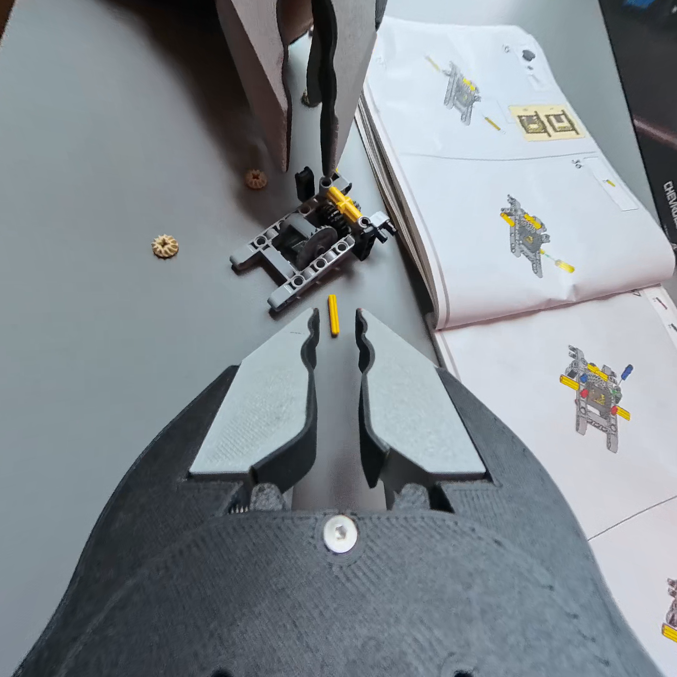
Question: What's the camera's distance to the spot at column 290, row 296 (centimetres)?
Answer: Approximately 15.4 centimetres.

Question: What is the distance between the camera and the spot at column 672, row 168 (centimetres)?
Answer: Approximately 23.0 centimetres.

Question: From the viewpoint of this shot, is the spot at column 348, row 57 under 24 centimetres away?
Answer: Yep.

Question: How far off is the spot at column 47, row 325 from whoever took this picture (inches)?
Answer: Approximately 5.4 inches.

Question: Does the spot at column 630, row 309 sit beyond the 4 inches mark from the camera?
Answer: Yep.

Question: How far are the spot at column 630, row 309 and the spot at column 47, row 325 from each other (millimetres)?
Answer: Approximately 351 millimetres.

